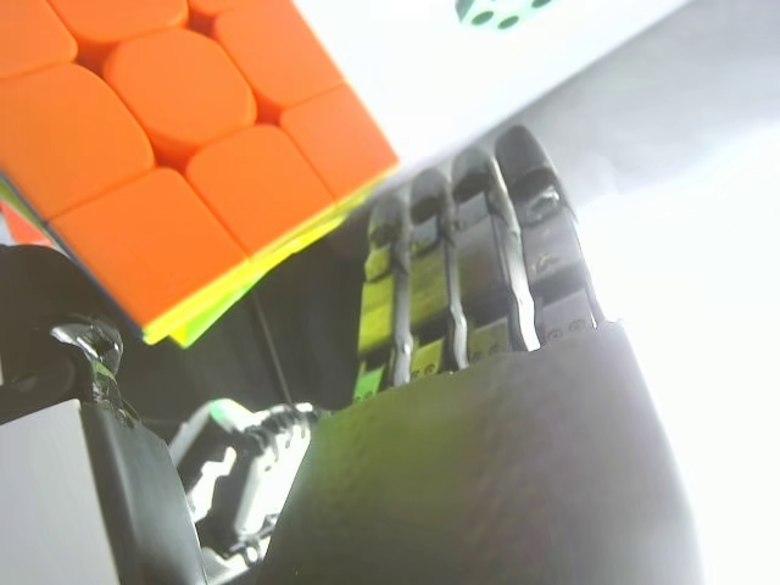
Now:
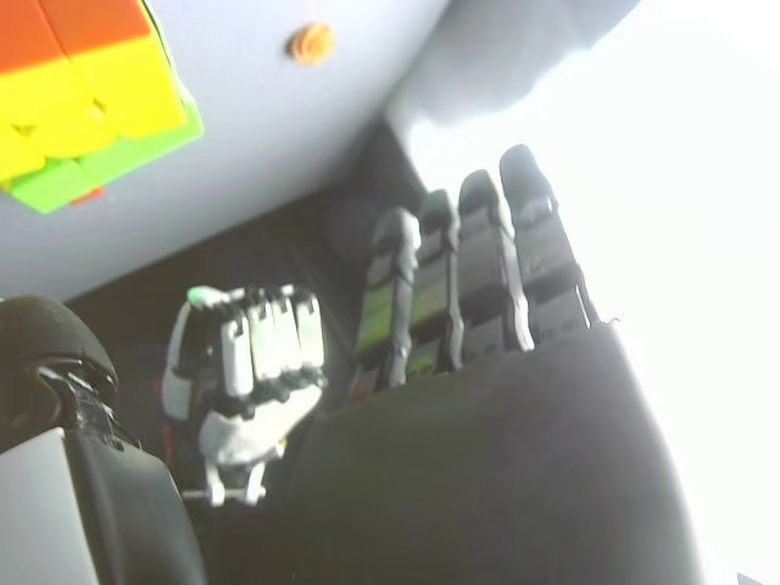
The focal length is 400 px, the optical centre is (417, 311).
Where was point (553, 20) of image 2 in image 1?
[601, 173]
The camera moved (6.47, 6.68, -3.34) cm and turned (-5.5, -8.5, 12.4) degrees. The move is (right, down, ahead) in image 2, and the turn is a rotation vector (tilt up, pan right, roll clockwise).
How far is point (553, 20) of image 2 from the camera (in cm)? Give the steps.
Match in image 1: (601, 173)
Lens distortion: small
With the camera's turn undone = (601, 173) rotated by (5.5, 8.5, -12.4) degrees = (645, 66)
Disparity in x = 645 − 553 = 92 px
Pixels from centre = 645 − 417 = 228 px
Depth = (focal length × move right − pixels from centre × move ahead) / disparity = (400 × 6.47 − 228 × (-3.34)) / 92 = (2588 − (-761.52)) / 92 = 3349.52 / 92 = 36.4 cm
